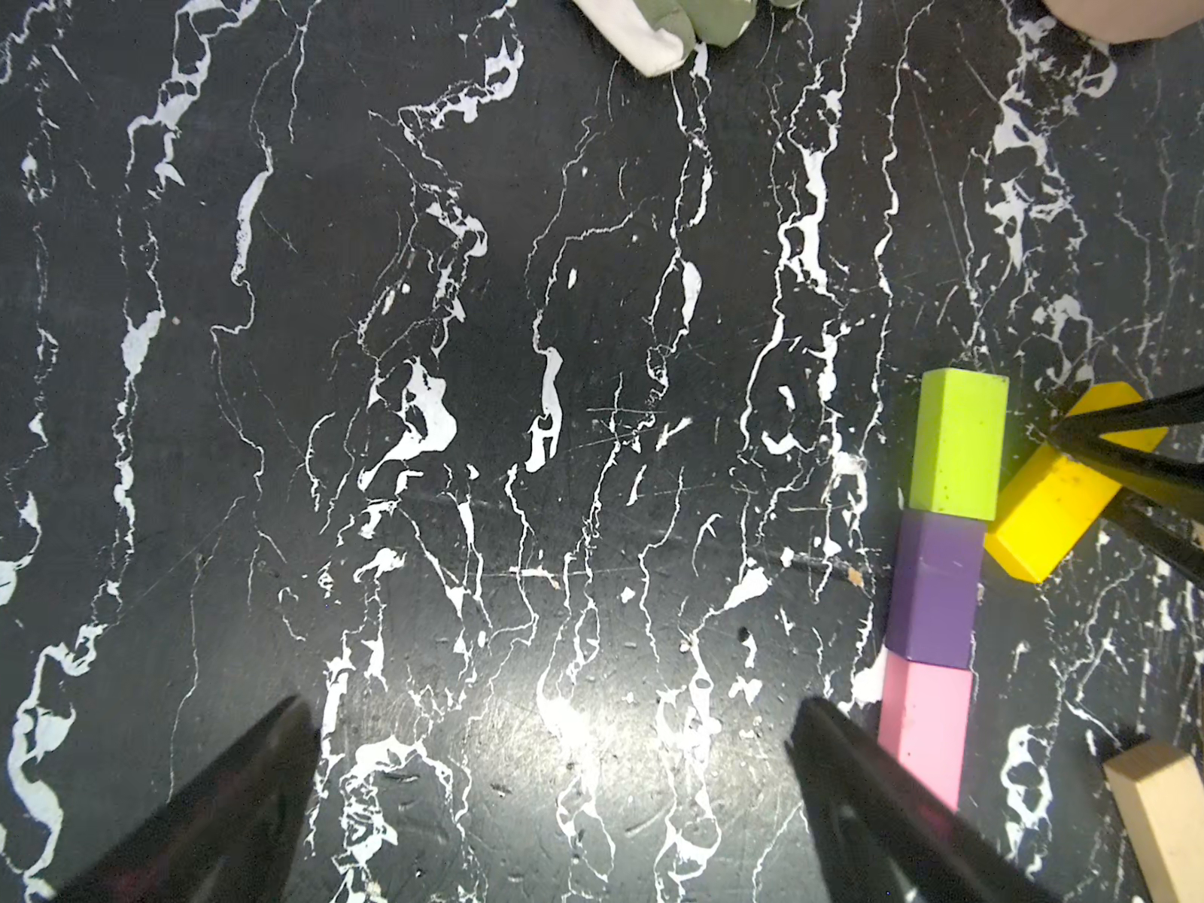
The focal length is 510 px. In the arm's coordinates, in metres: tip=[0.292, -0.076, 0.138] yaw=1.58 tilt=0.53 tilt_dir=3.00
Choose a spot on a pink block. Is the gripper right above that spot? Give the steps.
Pink block: at (927, 691)
Spot straight below the gripper: (540, 580)
Offset right in the image ≈ 0.167 m
Offset up in the image ≈ -0.045 m
Image right, in the arm's axes = (cos(yaw), sin(yaw)) = (cos(1.58), sin(1.58)) = (-0.009, 1.000)
Image up, in the arm's axes = (-sin(yaw), cos(yaw)) = (-1.000, -0.009)
Move = offset right × image right + offset up × image up = 0.167 × (-0.009, 1.000) + (-0.045) × (-1.000, -0.009) = (0.043, 0.167) m
Target = tip + move = (0.292, -0.076) + (0.043, 0.167) = (0.335, 0.091) m
Distance to move = √(0.043² + 0.167²) = 0.172 m
Lined up (within 0.02 m)? 0.172 ≥ 0.02, so no
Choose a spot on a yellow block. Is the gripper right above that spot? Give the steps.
Yellow block: at (1057, 494)
Spot straight below the gripper: (540, 580)
Offset right in the image ≈ 0.228 m
Offset up in the image ≈ 0.034 m
Image right, in the arm's axes = (cos(yaw), sin(yaw)) = (cos(1.58), sin(1.58)) = (-0.009, 1.000)
Image up, in the arm's axes = (-sin(yaw), cos(yaw)) = (-1.000, -0.009)
Move = offset right × image right + offset up × image up = 0.228 × (-0.009, 1.000) + 0.034 × (-1.000, -0.009) = (-0.036, 0.228) m
Target = tip + move = (0.292, -0.076) + (-0.036, 0.228) = (0.256, 0.152) m
Distance to move = √((-0.036)² + 0.228²) = 0.231 m
Lined up (within 0.02 m)? 0.231 ≥ 0.02, so no
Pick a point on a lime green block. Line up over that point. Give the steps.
Lime green block: at (962, 396)
Spot straight below the gripper: (540, 580)
Offset right in the image ≈ 0.186 m
Offset up in the image ≈ 0.074 m
Image right, in the arm's axes = (cos(yaw), sin(yaw)) = (cos(1.58), sin(1.58)) = (-0.009, 1.000)
Image up, in the arm's axes = (-sin(yaw), cos(yaw)) = (-1.000, -0.009)
Move = offset right × image right + offset up × image up = 0.186 × (-0.009, 1.000) + 0.074 × (-1.000, -0.009) = (-0.076, 0.185) m
Target = tip + move = (0.292, -0.076) + (-0.076, 0.185) = (0.216, 0.109) m
Distance to move = √((-0.076)² + 0.185²) = 0.200 m
Lined up before the move (within 0.02 m)? 0.200 ≥ 0.02, so no
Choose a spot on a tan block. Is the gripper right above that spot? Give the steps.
Tan block: at (1153, 776)
Spot straight below the gripper: (540, 580)
Offset right in the image ≈ 0.269 m
Offset up in the image ≈ -0.082 m
Image right, in the arm's axes = (cos(yaw), sin(yaw)) = (cos(1.58), sin(1.58)) = (-0.009, 1.000)
Image up, in the arm's axes = (-sin(yaw), cos(yaw)) = (-1.000, -0.009)
Move = offset right × image right + offset up × image up = 0.269 × (-0.009, 1.000) + (-0.082) × (-1.000, -0.009) = (0.080, 0.270) m
Target = tip + move = (0.292, -0.076) + (0.080, 0.270) = (0.372, 0.194) m
Distance to move = √(0.080² + 0.270²) = 0.282 m
Lined up (within 0.02 m)? 0.282 ≥ 0.02, so no
